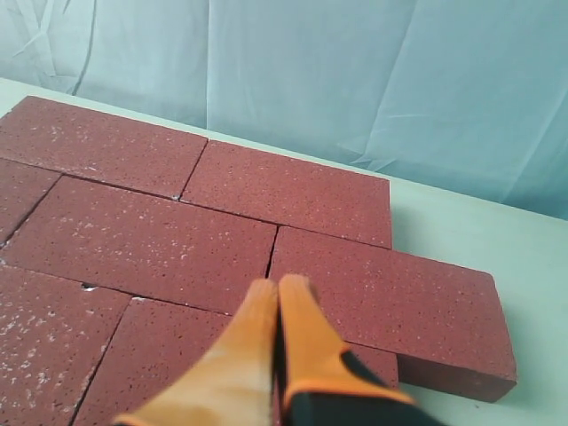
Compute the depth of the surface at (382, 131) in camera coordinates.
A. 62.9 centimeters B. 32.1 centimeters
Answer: A. 62.9 centimeters
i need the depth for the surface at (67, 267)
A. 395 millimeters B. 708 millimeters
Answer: A. 395 millimeters
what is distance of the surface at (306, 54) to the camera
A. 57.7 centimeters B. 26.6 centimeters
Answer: A. 57.7 centimeters
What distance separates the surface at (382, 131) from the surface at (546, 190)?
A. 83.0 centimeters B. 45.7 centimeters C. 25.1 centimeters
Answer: C. 25.1 centimeters
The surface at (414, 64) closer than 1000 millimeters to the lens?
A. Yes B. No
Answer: A. Yes
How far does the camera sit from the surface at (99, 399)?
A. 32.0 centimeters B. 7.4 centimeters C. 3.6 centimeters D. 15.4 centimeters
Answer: A. 32.0 centimeters
